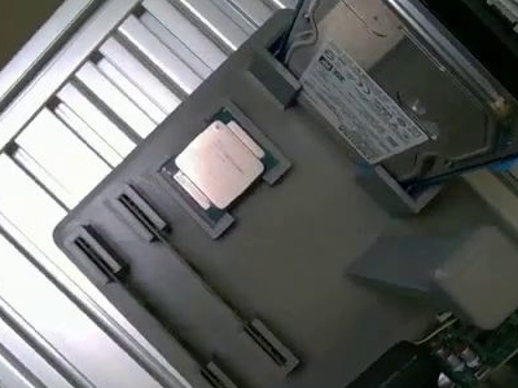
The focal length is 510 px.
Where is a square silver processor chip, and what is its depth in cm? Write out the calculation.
Position in the image: (220, 162)
Edges: (196, 188), (248, 136)
Apparent span = √((248 - 196)² + (188 - 136)²) = 74 px
True span ≈ 4.4 cm
Distance from the camera = focal length · true span / apparent span = 510 · 4.4 / 74 = 30.3 cm
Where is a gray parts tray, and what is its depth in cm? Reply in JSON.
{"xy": [240, 294], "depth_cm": 31.2}
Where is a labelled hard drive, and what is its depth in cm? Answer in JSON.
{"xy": [407, 100], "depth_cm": 20.5}
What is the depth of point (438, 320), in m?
0.283
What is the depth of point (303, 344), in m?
0.311
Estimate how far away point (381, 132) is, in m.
0.246
